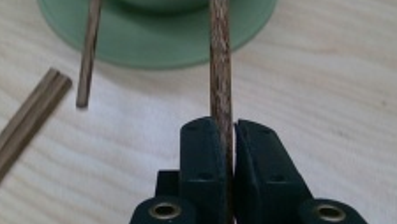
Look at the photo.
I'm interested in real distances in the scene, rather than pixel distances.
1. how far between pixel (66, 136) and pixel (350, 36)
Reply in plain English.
About 180 mm apart.
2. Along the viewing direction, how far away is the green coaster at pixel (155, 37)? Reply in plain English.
Roughly 230 mm.
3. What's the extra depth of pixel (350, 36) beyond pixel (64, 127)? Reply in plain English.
By about 42 mm.
